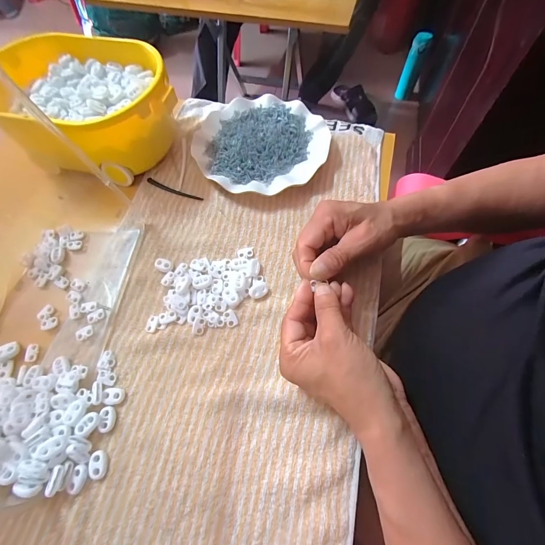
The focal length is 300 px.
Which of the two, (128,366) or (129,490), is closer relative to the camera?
(129,490)

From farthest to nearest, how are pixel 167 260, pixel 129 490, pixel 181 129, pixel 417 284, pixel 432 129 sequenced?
1. pixel 432 129
2. pixel 181 129
3. pixel 417 284
4. pixel 167 260
5. pixel 129 490

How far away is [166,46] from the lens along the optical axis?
1493 millimetres

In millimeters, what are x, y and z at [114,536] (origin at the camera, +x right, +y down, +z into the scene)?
(-132, 221, 249)

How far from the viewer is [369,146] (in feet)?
1.42

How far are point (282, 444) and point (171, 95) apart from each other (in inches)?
15.90

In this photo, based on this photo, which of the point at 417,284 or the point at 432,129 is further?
the point at 432,129

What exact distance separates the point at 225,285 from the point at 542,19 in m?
0.95

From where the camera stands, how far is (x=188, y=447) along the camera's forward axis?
0.28m

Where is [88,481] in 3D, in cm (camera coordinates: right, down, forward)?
(-16.4, 18.6, 26.5)

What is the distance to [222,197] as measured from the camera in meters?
0.39

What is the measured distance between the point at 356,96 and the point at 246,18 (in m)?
0.77

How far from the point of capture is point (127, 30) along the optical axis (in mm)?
1376

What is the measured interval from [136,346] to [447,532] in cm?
29.7

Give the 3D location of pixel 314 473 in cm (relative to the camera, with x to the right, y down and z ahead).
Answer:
(3.6, 17.6, 26.0)

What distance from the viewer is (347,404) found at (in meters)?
0.22

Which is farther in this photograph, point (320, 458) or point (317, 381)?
point (320, 458)

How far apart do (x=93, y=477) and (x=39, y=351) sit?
0.462 ft

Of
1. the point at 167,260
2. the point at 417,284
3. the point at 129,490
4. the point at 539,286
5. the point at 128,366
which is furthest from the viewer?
the point at 417,284

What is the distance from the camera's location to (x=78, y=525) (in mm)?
252

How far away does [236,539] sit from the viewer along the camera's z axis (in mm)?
245

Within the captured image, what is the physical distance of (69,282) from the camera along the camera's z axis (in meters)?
0.35

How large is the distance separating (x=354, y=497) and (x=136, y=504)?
0.19 metres
